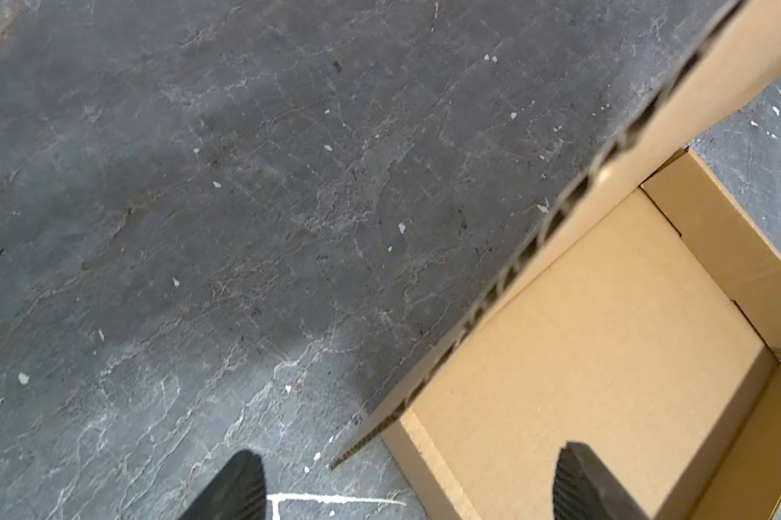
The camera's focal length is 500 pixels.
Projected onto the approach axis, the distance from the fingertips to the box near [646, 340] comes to 203 mm.
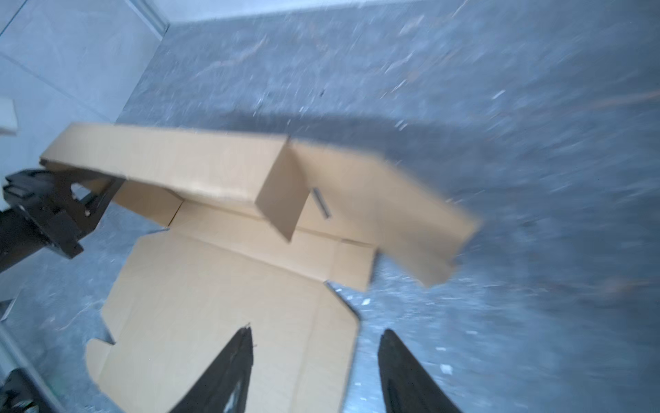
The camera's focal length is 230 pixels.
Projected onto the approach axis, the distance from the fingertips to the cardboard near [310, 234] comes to 183 mm.
